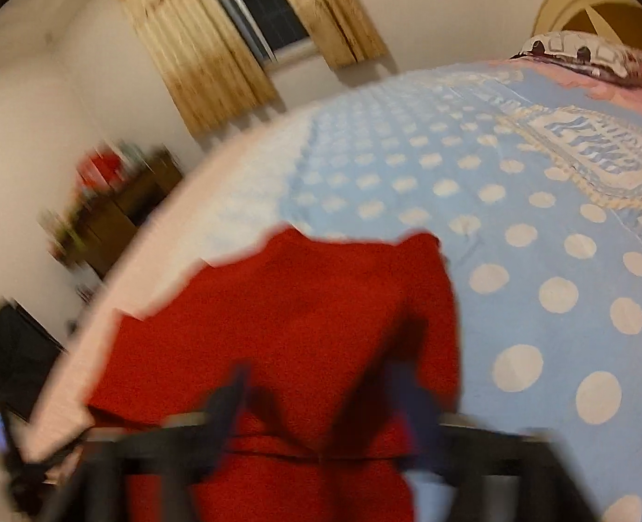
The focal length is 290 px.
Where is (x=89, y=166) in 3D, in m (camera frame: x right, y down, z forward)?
(-1.818, -0.813, 1.632)

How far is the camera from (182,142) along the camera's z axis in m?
2.096

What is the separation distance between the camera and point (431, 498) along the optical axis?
0.094m

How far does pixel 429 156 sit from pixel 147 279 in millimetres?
508

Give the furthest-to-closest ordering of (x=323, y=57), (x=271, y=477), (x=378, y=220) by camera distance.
(x=323, y=57), (x=378, y=220), (x=271, y=477)

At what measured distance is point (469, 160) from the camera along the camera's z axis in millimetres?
310

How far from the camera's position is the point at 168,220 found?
27.89 inches

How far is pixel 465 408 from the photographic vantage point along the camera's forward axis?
0.406ft

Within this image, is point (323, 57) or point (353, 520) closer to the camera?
point (353, 520)

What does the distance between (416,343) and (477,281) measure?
74mm

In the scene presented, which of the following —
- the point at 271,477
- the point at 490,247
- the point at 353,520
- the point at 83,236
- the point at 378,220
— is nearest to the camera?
the point at 353,520

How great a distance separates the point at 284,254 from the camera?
284 millimetres

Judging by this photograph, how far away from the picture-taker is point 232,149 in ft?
3.460

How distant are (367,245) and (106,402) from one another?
31.5 centimetres

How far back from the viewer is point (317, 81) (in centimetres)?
179.7

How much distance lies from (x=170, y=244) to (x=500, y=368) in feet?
1.923

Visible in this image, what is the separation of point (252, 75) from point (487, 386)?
220.9 centimetres

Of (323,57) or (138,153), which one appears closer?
(323,57)

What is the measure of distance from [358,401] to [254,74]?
2.189 m

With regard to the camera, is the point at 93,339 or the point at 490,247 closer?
the point at 490,247

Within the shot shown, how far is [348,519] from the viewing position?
9.6 centimetres

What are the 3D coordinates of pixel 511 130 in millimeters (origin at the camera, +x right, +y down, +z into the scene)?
(283, -206, 329)

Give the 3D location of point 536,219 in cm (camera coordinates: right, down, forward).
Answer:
(18.9, -4.2, 19.8)
